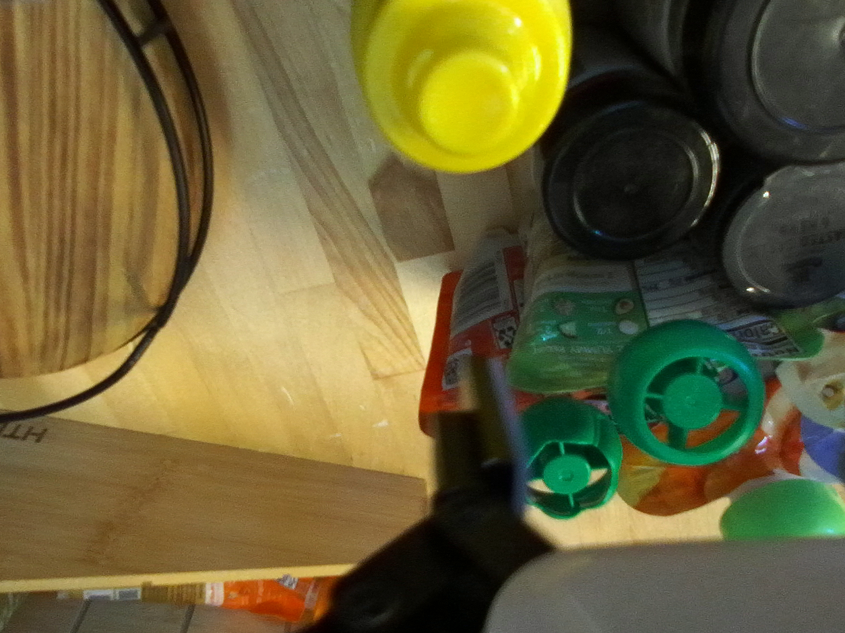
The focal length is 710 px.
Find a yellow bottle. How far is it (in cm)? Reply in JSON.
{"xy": [462, 23], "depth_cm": 12.6}
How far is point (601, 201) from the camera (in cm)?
18.1
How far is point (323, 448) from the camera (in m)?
0.383
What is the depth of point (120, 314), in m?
0.311
